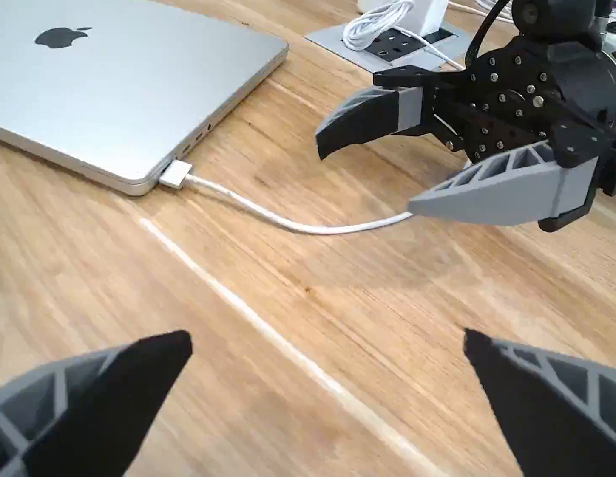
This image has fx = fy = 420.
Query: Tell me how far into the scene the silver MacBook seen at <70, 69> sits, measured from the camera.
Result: around 27.3 cm
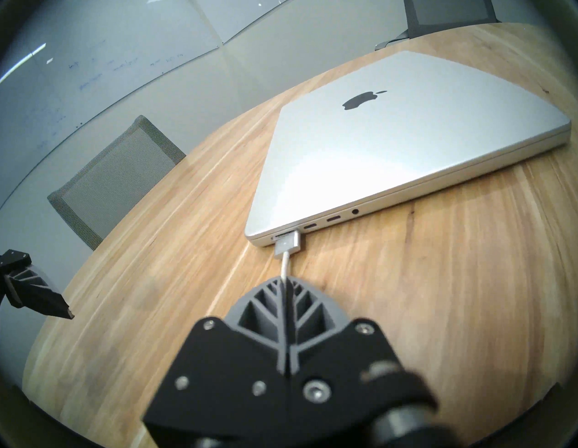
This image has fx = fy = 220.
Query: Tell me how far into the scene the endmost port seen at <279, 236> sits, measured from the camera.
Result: around 13.9 cm
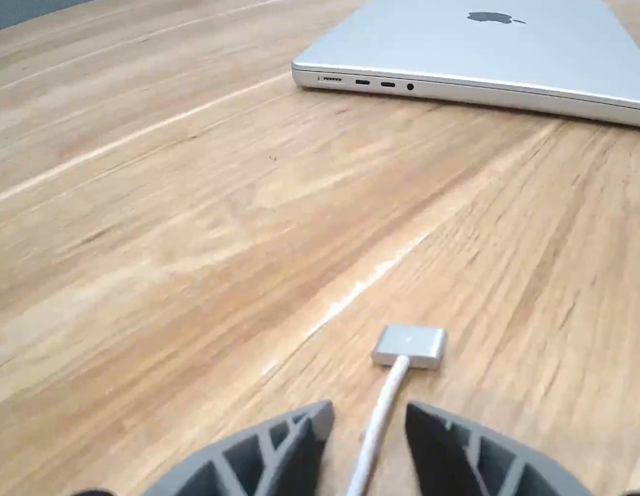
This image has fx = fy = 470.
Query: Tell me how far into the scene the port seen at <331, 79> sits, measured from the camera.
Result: around 28.0 cm
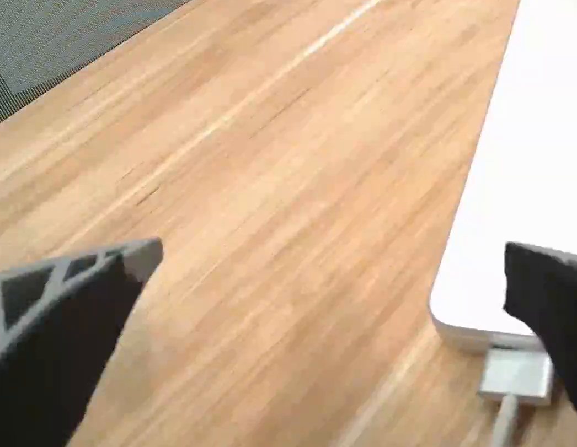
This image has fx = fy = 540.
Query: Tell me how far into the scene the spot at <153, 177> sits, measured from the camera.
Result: around 31.0 cm
